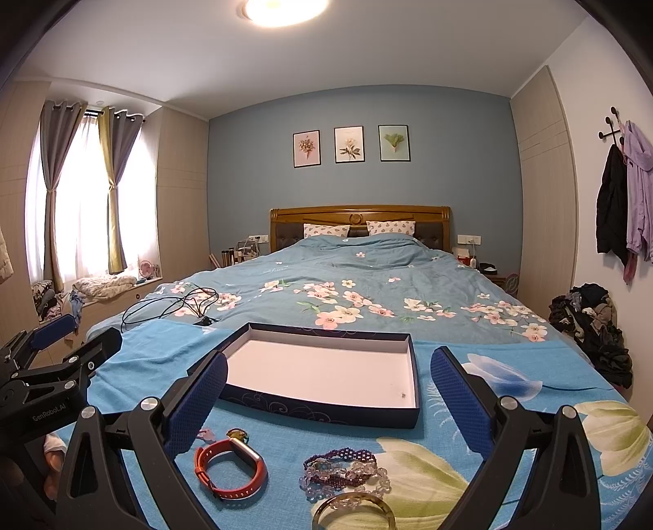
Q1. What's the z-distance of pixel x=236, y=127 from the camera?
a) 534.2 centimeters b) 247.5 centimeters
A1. b) 247.5 centimeters

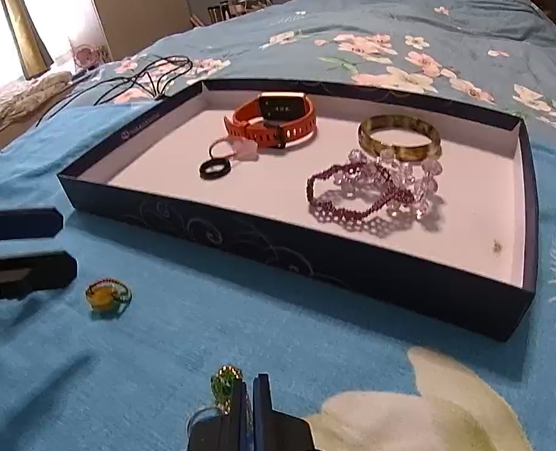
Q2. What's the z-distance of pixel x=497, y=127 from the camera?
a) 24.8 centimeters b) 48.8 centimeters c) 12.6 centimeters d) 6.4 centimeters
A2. a) 24.8 centimeters

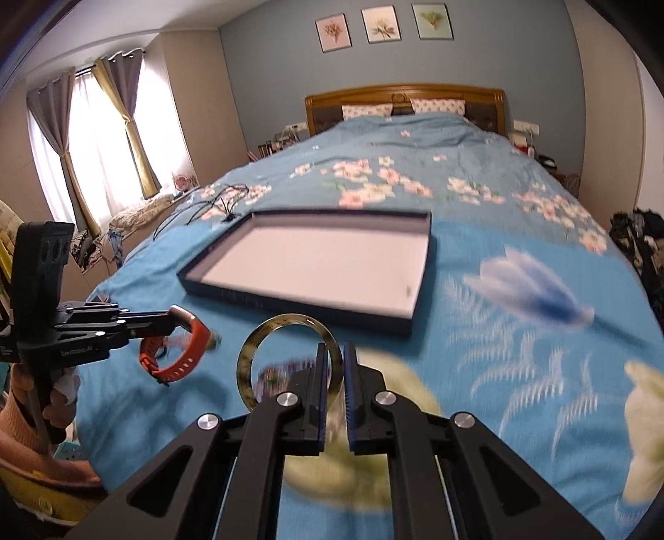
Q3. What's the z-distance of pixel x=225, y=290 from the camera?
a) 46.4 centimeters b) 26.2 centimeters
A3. b) 26.2 centimeters

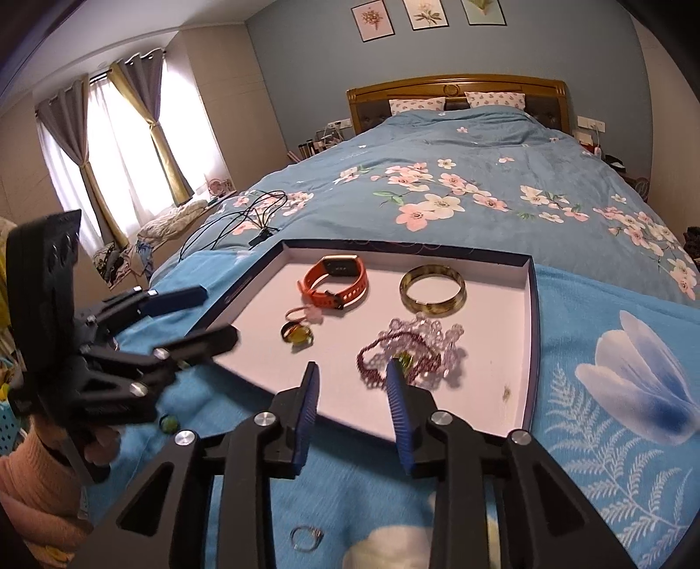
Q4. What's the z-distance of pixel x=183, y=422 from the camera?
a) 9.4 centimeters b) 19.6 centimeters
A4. b) 19.6 centimeters

